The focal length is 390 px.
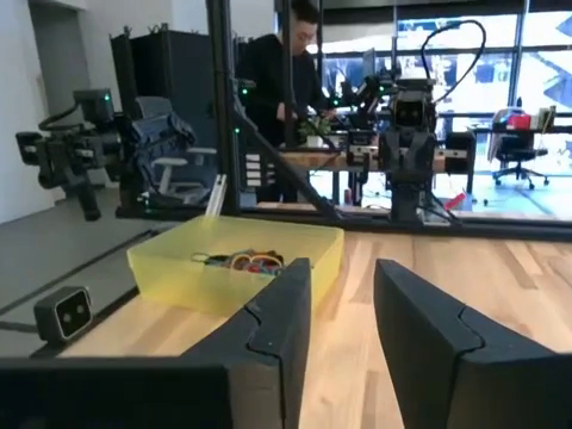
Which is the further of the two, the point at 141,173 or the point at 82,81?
the point at 82,81

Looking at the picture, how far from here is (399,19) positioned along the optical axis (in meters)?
3.261

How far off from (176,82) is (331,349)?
273.6 cm

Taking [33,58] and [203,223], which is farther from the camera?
[33,58]

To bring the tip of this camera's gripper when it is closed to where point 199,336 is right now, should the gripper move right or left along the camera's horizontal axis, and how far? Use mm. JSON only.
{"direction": "left", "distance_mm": 114}

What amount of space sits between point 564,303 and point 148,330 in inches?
20.31

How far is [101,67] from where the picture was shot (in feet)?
13.296

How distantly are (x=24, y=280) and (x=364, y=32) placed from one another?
3108 mm

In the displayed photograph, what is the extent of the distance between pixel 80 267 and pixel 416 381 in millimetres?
3018

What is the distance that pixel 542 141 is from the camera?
3.469 meters

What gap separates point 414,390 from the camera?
76 millimetres

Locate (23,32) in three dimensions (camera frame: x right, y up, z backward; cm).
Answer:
(-244.8, 170.0, -375.8)

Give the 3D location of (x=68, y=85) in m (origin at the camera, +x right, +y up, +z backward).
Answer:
(-2.243, 1.339, -4.136)

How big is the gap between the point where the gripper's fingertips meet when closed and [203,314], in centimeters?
41.3

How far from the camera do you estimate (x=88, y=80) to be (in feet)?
13.451

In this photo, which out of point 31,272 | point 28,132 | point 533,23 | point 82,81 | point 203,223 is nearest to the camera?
point 203,223

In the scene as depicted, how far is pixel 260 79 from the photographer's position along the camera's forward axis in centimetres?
180.6

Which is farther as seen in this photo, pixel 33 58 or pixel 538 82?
pixel 33 58

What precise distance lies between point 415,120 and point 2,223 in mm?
4250

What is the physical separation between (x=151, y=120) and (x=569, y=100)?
413.6 cm

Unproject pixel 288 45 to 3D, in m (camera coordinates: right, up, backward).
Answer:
(0.015, 0.721, -1.653)

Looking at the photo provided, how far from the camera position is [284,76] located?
1738 millimetres

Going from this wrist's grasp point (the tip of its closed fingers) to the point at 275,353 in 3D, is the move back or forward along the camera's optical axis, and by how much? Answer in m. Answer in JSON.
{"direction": "back", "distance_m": 0.049}

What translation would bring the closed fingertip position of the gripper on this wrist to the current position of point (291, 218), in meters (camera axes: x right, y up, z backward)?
(-0.006, 0.010, -0.699)

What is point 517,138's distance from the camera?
10.231 ft

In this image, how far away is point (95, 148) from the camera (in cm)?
78.2

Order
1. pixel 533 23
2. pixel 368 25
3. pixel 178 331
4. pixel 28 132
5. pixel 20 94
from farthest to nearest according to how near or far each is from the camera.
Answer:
1. pixel 20 94
2. pixel 533 23
3. pixel 368 25
4. pixel 28 132
5. pixel 178 331
